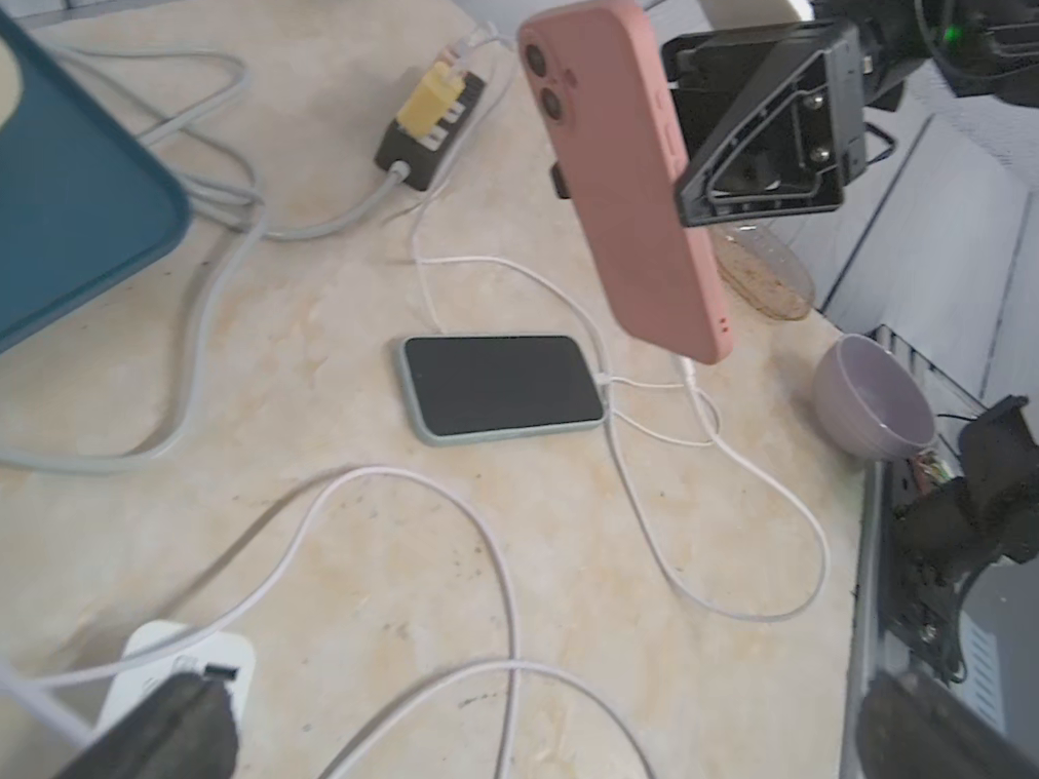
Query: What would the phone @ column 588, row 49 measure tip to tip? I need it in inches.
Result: About 5.7 in.
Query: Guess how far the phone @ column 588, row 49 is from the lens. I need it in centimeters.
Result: 24.7 cm from the camera.
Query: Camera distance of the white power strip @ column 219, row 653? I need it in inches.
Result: The camera is 10.8 in from the white power strip @ column 219, row 653.
